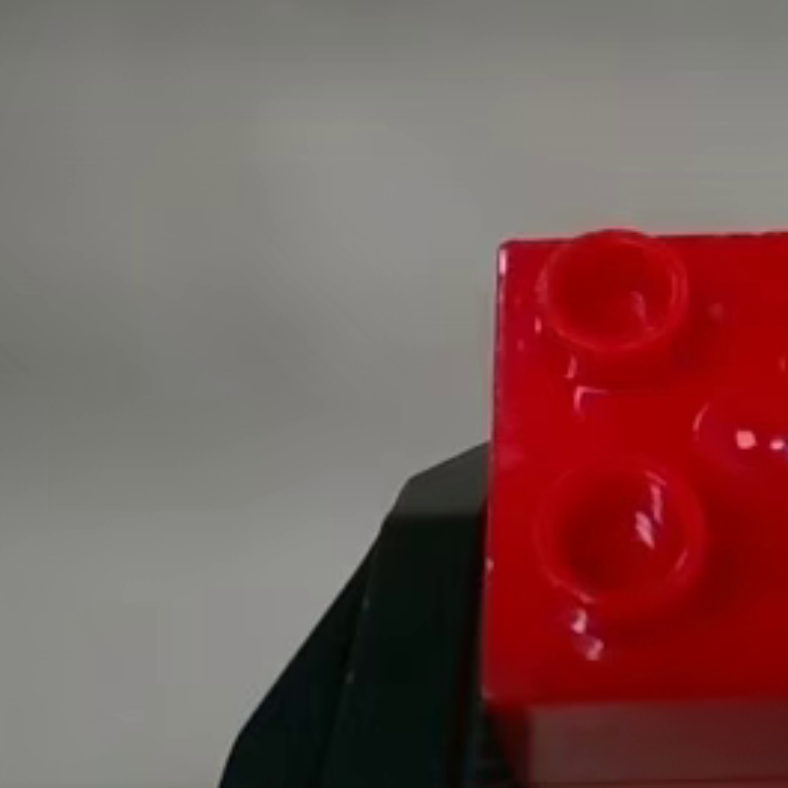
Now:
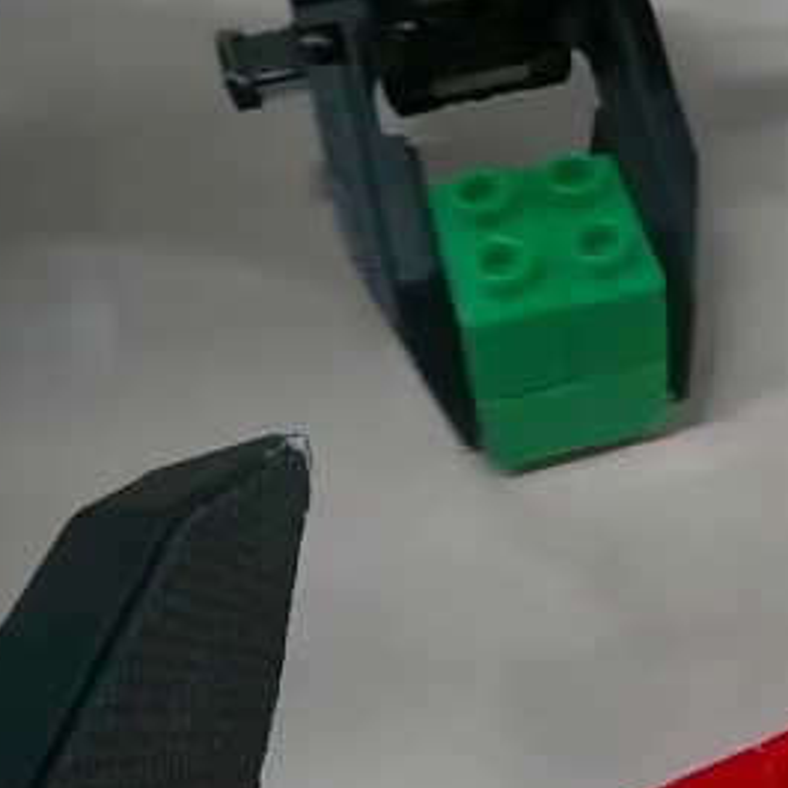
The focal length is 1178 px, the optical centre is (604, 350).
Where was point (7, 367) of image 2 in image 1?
out of view
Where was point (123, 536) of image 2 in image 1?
on the gripper
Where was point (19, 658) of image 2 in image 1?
on the gripper
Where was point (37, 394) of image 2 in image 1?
out of view
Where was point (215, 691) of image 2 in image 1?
on the gripper
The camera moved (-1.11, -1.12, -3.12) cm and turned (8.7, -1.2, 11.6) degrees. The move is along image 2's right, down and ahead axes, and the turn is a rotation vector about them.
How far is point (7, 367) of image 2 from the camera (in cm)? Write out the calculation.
Match in image 1: out of view, so can't triangulate
Estimated depth ≈ 22.1 cm
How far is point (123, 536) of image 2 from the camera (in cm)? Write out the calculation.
Match in image 1: it moves with the camera, so can't triangulate
Estimated depth ≈ 7.4 cm
